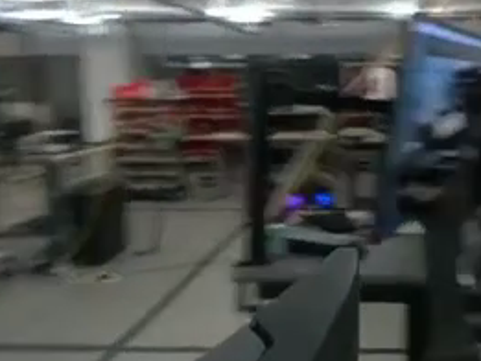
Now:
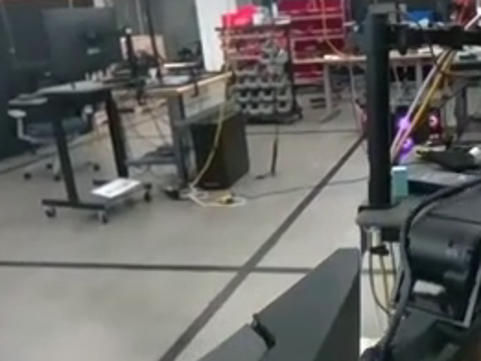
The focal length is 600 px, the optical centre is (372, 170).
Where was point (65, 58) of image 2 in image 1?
out of view
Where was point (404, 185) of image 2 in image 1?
[283, 243]
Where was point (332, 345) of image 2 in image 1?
on the gripper
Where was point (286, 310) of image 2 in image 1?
on the gripper
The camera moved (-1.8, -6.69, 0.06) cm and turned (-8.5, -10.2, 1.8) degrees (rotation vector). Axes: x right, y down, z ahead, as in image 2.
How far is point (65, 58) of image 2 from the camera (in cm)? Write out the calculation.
In image 1: out of view, so can't triangulate
Depth by eye: about 463.5 cm
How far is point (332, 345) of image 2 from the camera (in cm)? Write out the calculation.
In image 1: it moves with the camera, so can't triangulate
Depth by eye: about 7.3 cm
